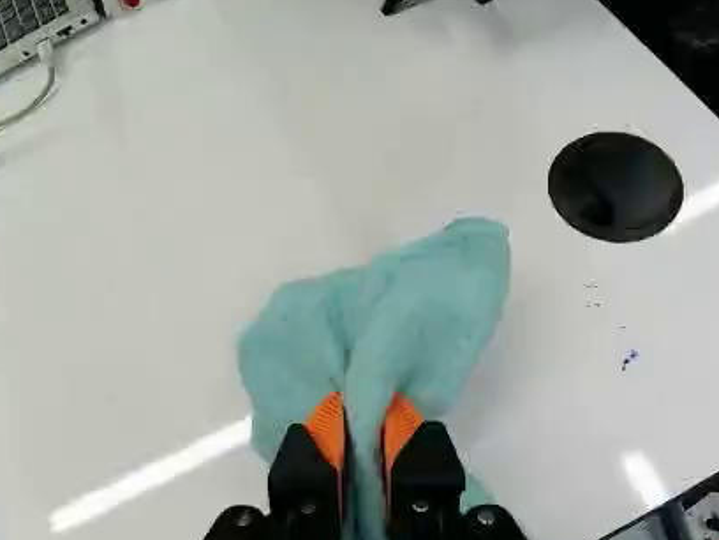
**Camera-wise, the towel seen at (390, 330) or pixel (624, 337), which is closer? Return JSON.**
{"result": "towel seen at (390, 330)"}

**please estimate depth for the round black disc seen at (619, 186)
Report lengths in centimetres. Return JSON.**
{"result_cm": 30.5}

**If I drew a straight line from pixel (164, 339) to the towel seen at (390, 330), how long would it be, in centimetres? Return JSON.**
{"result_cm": 19.4}

